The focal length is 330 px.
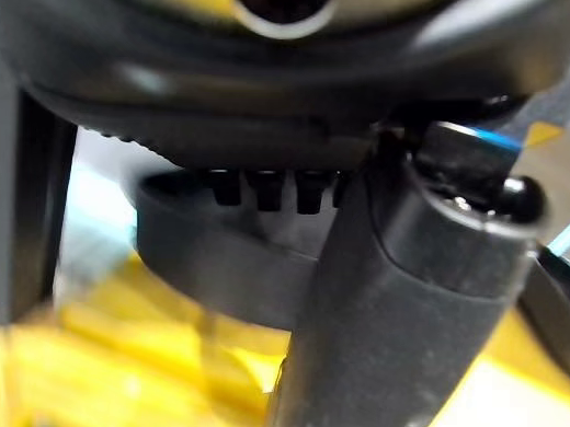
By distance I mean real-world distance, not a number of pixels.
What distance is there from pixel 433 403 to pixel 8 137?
106 mm

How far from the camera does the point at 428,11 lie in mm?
46

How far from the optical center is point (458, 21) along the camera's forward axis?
0.045 meters

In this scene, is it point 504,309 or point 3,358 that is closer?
point 504,309

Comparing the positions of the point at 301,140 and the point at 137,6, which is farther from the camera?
the point at 301,140

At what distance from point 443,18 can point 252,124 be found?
0.034 metres

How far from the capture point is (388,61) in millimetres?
49

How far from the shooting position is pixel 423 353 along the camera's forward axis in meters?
0.060

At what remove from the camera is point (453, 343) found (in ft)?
0.190

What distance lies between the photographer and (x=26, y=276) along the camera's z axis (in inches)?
4.07

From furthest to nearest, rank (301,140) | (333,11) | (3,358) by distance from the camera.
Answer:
(3,358) > (301,140) > (333,11)

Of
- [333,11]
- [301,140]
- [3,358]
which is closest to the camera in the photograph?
[333,11]

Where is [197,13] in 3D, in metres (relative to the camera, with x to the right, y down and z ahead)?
(-0.012, -0.027, 0.047)

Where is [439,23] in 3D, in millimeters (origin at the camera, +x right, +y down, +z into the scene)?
(21, -26, 46)

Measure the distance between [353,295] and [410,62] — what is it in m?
0.040

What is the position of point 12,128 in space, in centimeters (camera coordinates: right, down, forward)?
(-5.8, -1.8, 7.5)

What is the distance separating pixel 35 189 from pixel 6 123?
0.067 feet

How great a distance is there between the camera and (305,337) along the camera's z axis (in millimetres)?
73

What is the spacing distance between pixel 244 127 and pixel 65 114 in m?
0.031

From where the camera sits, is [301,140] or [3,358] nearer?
[301,140]

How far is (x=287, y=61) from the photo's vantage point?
0.050 meters

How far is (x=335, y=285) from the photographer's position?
66 mm

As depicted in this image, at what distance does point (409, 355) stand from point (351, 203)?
0.031m
